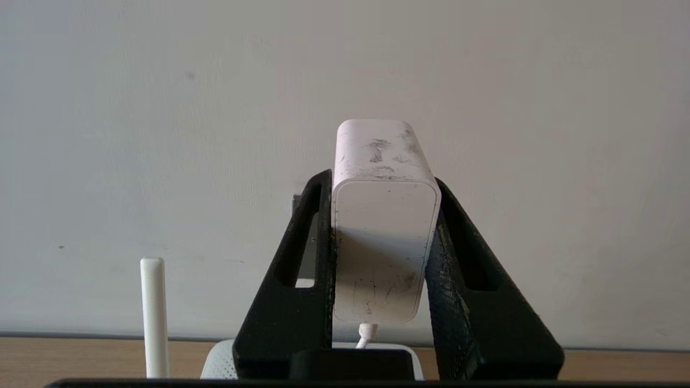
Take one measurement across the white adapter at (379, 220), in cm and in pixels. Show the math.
Actual span ≈ 2.9 cm
Edges: (331, 220), (435, 222)
Span in pixels = √((435 - 331)² + (222 - 220)²) = 104 px
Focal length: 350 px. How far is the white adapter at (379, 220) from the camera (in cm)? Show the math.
Distance = focal length · actual span / span in pixels = 350 · 2.9 / 104 = 9.8 cm
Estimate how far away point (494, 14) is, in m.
0.246
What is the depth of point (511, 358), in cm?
6.1
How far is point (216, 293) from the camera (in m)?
0.334
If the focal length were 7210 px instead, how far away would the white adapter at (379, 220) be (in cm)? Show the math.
Distance = focal length · actual span / span in pixels = 7210 · 2.9 / 104 = 201.0 cm
